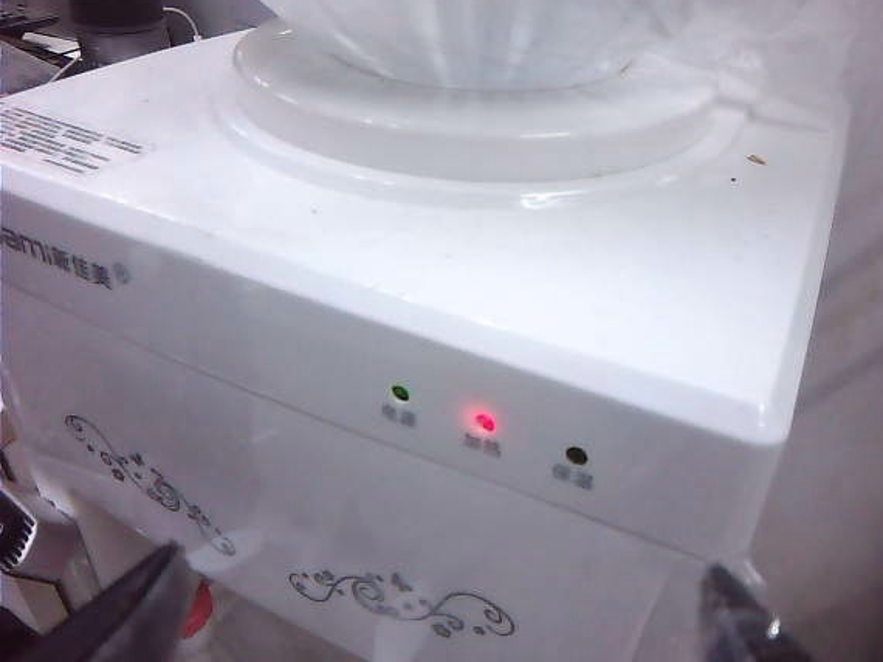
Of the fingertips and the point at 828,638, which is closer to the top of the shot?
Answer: the fingertips
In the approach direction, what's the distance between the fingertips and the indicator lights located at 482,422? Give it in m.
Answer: 0.068
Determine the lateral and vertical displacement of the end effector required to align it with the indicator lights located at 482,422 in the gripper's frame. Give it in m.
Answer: 0.002 right, 0.037 down
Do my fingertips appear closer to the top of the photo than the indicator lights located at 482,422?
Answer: no
